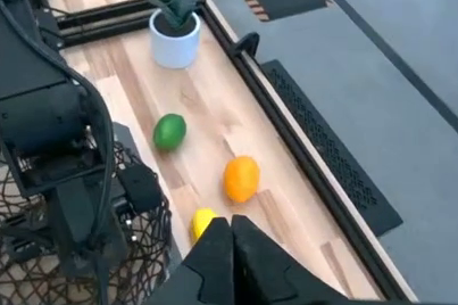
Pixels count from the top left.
Quick check: the yellow fruit located at (241, 181) wider than 10 cm? No.
Can you estimate how long the yellow fruit located at (241, 181) is? Roughly 7.4 cm.
How far from the camera would you say the yellow lemon located at (198, 219) is? Roughly 54.0 cm.
